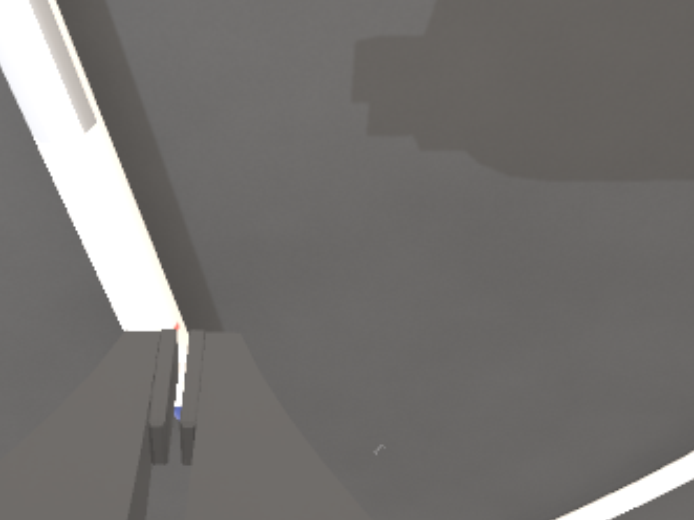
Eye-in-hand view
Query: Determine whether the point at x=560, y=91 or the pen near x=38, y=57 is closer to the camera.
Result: the pen near x=38, y=57
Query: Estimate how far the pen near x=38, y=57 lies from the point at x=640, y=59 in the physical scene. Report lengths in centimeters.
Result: 9.2 centimeters
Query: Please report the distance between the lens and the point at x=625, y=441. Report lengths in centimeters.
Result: 22.4 centimeters
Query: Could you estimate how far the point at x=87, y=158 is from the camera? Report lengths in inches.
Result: 5.5 inches
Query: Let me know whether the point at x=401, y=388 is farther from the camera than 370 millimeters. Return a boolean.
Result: false
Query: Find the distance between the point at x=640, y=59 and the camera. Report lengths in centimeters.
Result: 14.9 centimeters
